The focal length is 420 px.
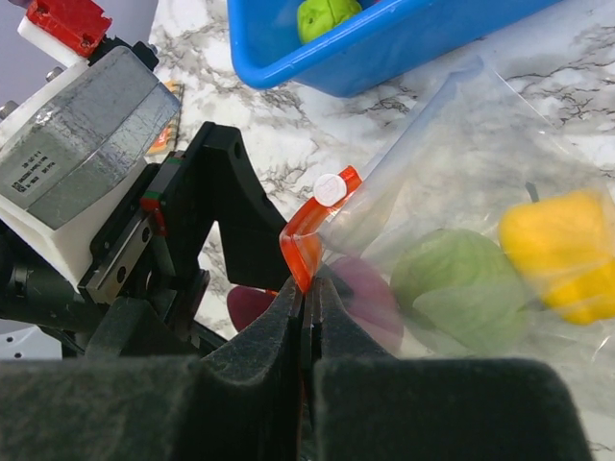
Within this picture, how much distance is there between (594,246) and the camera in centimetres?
25.1

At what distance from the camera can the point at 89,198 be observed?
0.121m

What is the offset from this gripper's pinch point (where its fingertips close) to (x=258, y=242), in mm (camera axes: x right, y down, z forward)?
(-27, -13, 72)

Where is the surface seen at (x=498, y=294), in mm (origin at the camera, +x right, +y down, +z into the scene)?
(127, 42, 269)

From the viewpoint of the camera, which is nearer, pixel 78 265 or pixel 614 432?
pixel 78 265

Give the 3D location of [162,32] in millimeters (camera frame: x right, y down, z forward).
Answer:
(-227, -313, 668)

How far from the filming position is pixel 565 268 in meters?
0.256

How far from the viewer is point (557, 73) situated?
0.326m

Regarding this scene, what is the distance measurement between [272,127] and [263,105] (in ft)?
0.112

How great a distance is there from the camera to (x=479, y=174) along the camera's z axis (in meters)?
0.353

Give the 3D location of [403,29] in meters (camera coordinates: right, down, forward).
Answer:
(0.074, -0.156, 0.319)

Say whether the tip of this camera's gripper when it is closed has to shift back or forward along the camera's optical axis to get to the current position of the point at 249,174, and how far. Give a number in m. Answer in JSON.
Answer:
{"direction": "forward", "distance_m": 0.057}

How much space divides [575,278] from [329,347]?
23.5 centimetres

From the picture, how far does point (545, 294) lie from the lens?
0.864 ft

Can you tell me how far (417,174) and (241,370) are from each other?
0.343 m

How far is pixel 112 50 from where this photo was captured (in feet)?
0.387

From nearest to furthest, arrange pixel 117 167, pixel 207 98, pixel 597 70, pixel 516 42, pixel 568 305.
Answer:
pixel 117 167 < pixel 568 305 < pixel 597 70 < pixel 516 42 < pixel 207 98

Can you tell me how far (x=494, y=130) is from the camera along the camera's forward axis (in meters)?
0.350

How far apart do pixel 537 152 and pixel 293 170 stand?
25.2 centimetres

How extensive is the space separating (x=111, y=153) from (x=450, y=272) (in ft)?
0.728

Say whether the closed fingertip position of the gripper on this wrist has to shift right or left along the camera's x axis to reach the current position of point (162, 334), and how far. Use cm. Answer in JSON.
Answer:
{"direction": "left", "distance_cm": 4.9}

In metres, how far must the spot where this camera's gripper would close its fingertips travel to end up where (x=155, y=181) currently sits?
0.077

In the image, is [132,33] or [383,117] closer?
[383,117]

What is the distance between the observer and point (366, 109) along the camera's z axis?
0.430 m

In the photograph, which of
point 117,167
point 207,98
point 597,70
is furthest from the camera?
point 207,98

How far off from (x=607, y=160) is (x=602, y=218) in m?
0.067

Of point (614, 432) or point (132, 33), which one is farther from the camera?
point (132, 33)
